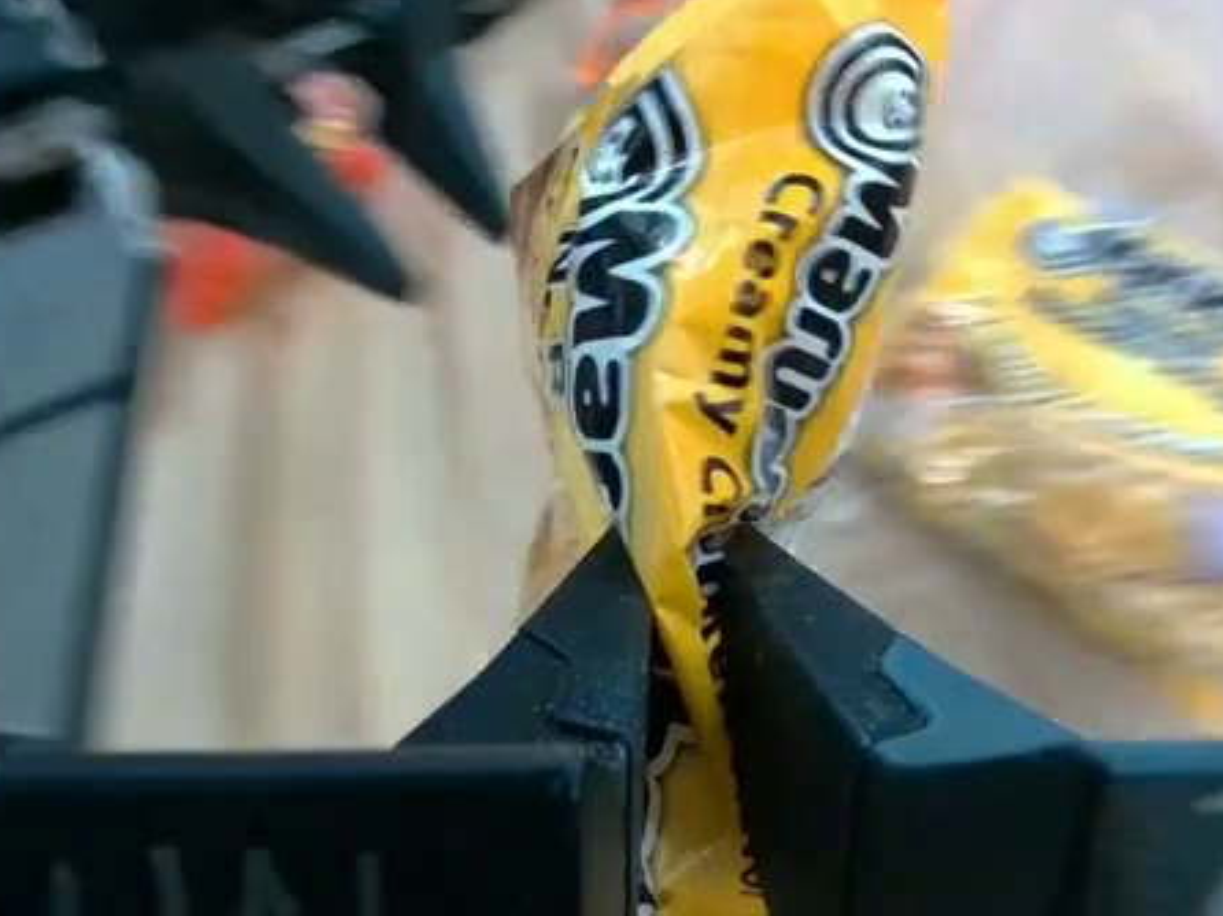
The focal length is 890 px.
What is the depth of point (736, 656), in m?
0.09
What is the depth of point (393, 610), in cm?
35.2
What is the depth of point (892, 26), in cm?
10.0
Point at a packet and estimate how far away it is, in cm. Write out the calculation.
Location: (714, 201)
Endpoints: (536, 362), (847, 430)
Apparent size = √((847 - 536)² + (430 - 362)²) = 318 px
True size ≈ 3.7 cm
Distance from the camera = focal length · true size / apparent size = 890 · 3.7 / 318 = 10.4 cm
